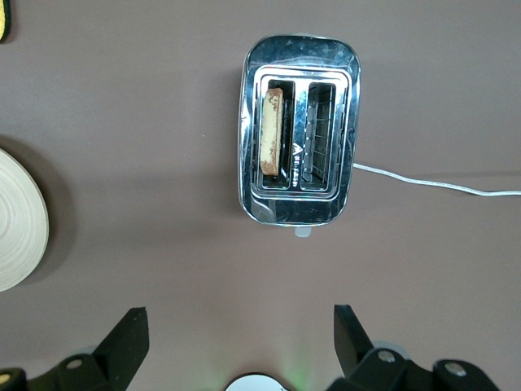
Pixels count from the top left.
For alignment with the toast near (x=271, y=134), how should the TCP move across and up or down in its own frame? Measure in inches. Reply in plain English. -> The alignment correction needed for the toast near (x=271, y=134) in the tool frame is 1.0 inches right and 4.4 inches up.
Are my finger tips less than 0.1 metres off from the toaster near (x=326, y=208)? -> no
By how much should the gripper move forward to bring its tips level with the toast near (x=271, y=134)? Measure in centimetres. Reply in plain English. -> In the pointing direction, the distance still to close between the jaws and the toast near (x=271, y=134) is 26.9 centimetres.
